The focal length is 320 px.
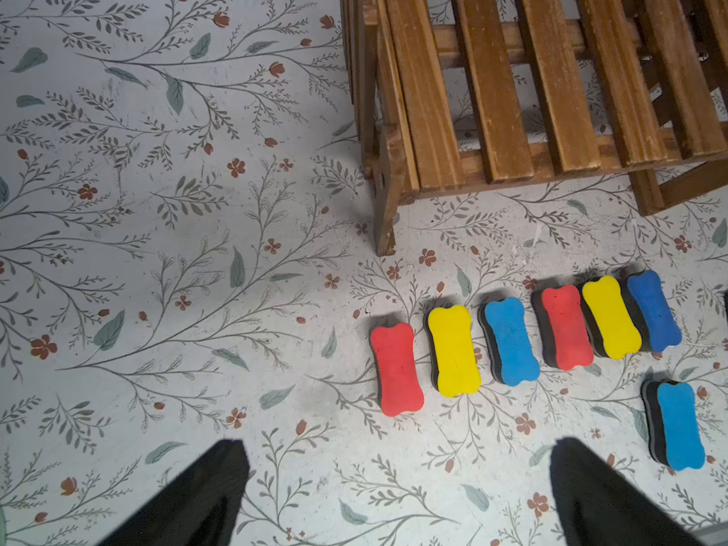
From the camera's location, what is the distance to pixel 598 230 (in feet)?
1.023

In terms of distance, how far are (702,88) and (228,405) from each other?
386 mm

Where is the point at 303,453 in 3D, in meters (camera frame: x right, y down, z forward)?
(-0.049, 0.142, 0.278)

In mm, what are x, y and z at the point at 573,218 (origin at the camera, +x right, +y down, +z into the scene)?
(215, -53, 313)

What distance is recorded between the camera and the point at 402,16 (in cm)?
16.7

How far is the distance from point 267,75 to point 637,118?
31.6cm

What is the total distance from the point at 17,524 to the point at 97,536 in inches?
2.26

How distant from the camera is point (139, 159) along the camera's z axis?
12.46 inches

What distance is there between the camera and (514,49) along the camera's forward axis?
0.178 metres

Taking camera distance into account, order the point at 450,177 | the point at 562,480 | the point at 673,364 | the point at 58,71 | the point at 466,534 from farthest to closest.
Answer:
the point at 58,71 > the point at 673,364 > the point at 466,534 > the point at 450,177 > the point at 562,480

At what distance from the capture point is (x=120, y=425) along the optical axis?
280 mm

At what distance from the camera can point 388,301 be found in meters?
0.298

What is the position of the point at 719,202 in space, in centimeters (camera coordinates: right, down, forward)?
(38.9, -7.3, 31.9)

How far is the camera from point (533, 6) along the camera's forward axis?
172 millimetres

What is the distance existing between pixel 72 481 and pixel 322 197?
11.40 inches

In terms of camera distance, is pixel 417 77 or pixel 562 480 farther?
pixel 417 77

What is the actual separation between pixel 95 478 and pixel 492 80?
385 mm

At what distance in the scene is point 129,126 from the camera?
0.321 meters

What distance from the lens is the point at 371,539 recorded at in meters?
0.268

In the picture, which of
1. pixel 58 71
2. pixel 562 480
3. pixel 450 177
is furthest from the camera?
pixel 58 71

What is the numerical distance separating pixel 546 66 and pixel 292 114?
9.25 inches

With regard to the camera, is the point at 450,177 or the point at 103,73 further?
the point at 103,73

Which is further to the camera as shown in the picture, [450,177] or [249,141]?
[249,141]
